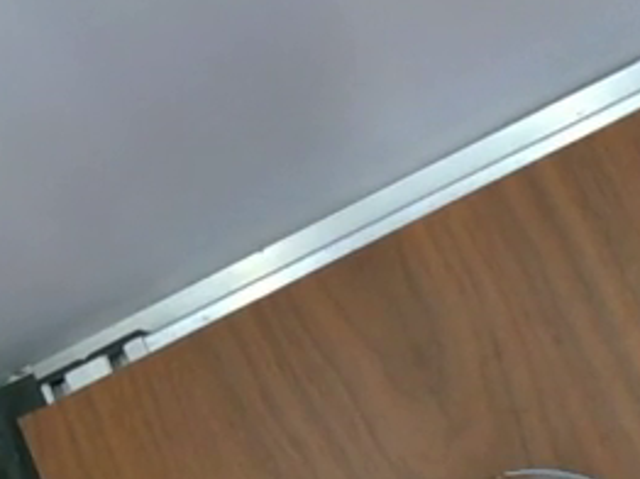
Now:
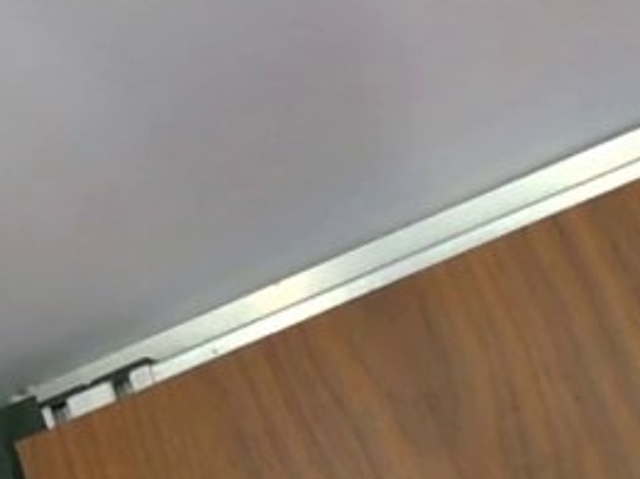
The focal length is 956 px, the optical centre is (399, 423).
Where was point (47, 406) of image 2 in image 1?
[46, 383]
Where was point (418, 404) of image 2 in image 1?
[405, 357]
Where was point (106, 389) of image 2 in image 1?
[102, 363]
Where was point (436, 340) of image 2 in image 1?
[418, 295]
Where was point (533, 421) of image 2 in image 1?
[516, 366]
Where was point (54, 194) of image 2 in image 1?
[45, 171]
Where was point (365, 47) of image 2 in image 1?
[335, 13]
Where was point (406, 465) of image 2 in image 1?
[397, 416]
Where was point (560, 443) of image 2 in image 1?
[543, 385]
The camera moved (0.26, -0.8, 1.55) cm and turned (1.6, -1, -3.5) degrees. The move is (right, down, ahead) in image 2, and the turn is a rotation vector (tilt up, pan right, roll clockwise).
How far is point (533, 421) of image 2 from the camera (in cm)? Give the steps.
In image 1: (516, 366)
Lens distortion: small
Corrected for the turn = (516, 366) rotated by (-1.6, 1, 3.5) degrees = (535, 400)
Shift in y = 400 − 421 = -21 px
Pixels from centre = 400 − 423 = -23 px
Depth = (focal length × move down − pixels from centre × move ahead) / shift = (956 × (-0.8) − (-23) × 1.55) / (-21) = (-764.8 − (-35.65)) / (-21) = -729.15 / (-21) = 34.7 cm
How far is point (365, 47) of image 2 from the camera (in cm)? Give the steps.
In image 1: (335, 13)
Lens distortion: small
Corrected for the turn = (335, 13) rotated by (-1.6, 1, 3.5) degrees = (376, 42)
Shift in x = 376 − 365 = 11 px
Pixels from centre = 376 − 399 = -23 px
Depth = (focal length × move right − pixels from centre × move ahead) / shift = (956 × 0.26 − (-23) × 1.55) / 11 = (248.56 − (-35.65)) / 11 = 284.21 / 11 = 25.8 cm
